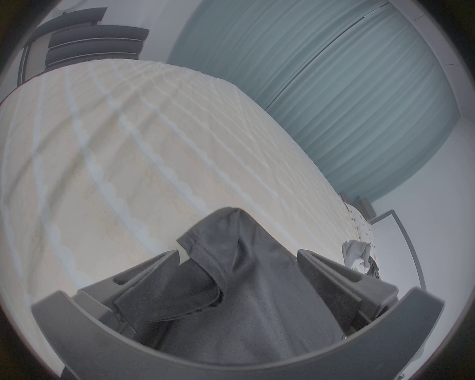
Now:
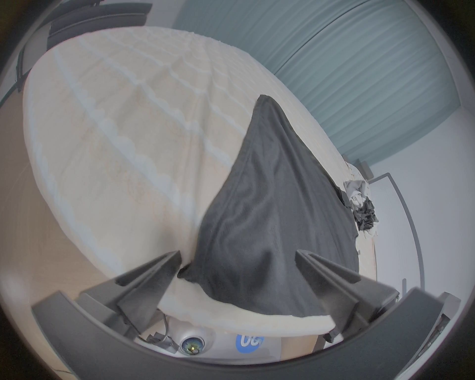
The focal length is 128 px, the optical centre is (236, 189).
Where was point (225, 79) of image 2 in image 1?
[125, 139]
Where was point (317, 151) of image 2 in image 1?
[305, 226]
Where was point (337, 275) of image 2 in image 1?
on the gripper
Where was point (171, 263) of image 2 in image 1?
on the gripper
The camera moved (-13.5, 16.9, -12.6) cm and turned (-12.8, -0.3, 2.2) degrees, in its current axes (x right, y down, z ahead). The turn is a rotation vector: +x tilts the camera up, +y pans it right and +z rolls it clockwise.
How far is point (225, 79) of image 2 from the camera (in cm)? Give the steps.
In image 1: (125, 139)
Lens distortion: too large to triangulate
Depth ≈ 24.8 cm
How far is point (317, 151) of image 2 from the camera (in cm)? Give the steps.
In image 1: (305, 226)
Lens distortion: too large to triangulate
Depth ≈ 44.3 cm
